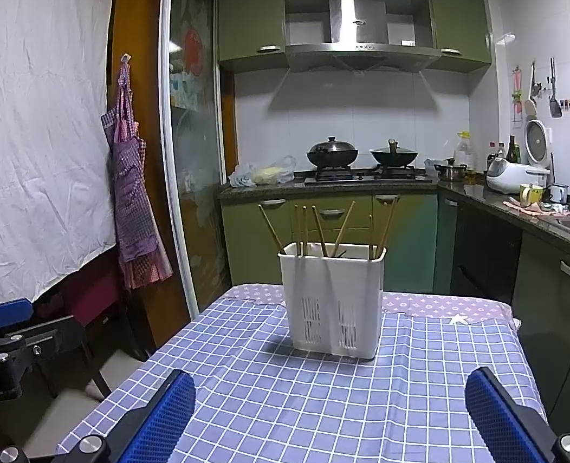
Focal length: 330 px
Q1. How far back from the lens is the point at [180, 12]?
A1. 136.3 centimeters

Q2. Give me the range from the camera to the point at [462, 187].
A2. 161.2 centimeters

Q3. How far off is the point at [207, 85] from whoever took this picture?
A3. 182.6 centimeters

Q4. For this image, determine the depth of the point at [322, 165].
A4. 204.1 centimeters

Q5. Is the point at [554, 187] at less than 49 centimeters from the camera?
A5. nope

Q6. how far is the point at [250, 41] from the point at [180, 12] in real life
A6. 57.1 centimeters

